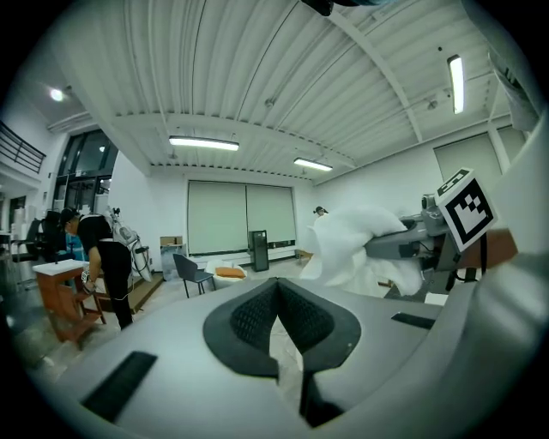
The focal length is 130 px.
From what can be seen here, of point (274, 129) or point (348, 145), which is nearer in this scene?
point (274, 129)

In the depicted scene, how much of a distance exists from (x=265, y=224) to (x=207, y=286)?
2649 millimetres

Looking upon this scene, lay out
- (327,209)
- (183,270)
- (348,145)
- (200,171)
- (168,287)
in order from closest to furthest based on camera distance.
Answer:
(183,270), (168,287), (348,145), (200,171), (327,209)

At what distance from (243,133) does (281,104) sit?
822 mm

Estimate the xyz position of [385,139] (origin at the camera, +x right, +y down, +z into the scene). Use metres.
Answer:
(2.593, -1.809, 2.246)

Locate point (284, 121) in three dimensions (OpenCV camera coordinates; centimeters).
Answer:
(16.0, -167.3, 199.8)

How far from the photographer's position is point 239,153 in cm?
297.6

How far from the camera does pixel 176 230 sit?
9.811 feet

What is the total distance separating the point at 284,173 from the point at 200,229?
3.289 meters

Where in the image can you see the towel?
(353, 244)

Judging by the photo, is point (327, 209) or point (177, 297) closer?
point (177, 297)

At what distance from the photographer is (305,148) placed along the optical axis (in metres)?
2.604

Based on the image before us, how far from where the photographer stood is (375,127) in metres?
1.934

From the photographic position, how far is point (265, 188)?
4531 millimetres

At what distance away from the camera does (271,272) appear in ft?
10.444

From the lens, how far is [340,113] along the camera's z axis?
1743 mm

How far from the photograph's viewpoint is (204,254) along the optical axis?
341.0 cm

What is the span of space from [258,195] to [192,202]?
210.2cm
